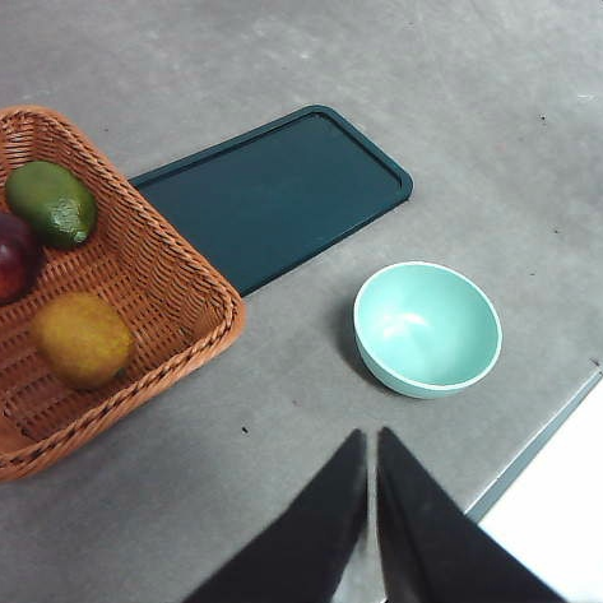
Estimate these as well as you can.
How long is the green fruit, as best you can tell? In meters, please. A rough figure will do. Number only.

0.08

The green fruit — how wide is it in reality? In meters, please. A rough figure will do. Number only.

0.05

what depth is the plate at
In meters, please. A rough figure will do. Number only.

0.57

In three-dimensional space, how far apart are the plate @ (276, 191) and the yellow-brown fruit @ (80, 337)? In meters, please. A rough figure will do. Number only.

0.25

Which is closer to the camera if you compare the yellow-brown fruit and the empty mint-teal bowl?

yellow-brown fruit

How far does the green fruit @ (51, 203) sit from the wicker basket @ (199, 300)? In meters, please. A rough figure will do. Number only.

0.14

